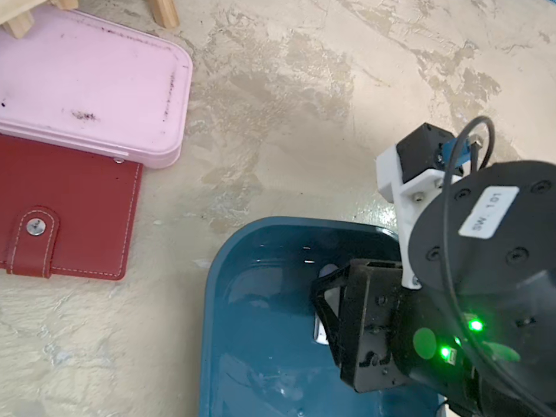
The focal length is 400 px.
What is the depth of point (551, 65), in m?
0.55
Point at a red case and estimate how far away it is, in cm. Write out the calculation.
Pixel: (10, 182)
Opposite edges: (21, 274), (43, 143)
Size in pixels = sqrt((43 - 21)**2 + (274 - 143)**2) = 133 px
True size ~ 7.9 cm
Depth = focal length * true size / size in pixels = 400 * 7.9 / 133 = 23.8 cm
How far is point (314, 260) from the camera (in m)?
0.32
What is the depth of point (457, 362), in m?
0.19
